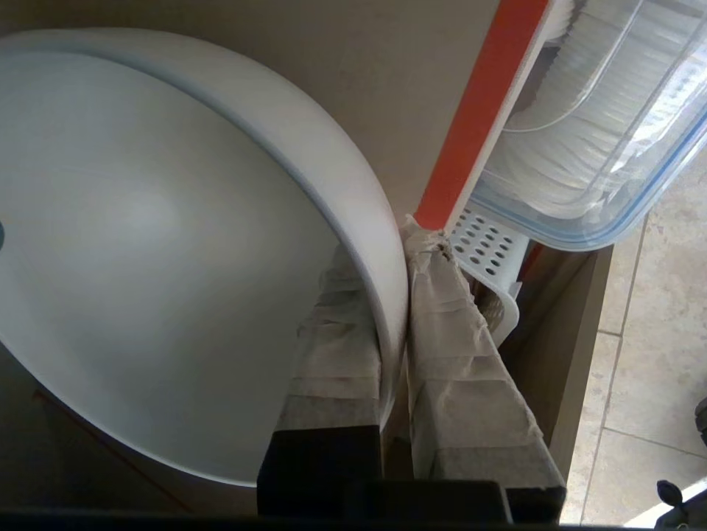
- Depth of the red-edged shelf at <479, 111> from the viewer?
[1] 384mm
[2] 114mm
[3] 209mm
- 2
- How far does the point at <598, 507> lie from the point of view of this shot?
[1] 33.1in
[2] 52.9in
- 1
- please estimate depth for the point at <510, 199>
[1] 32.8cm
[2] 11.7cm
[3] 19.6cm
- 1
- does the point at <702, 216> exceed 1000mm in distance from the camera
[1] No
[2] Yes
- 1
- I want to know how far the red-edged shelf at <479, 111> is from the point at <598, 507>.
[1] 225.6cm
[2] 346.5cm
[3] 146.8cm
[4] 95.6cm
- 4
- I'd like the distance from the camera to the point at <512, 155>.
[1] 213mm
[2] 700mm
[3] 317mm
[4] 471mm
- 3
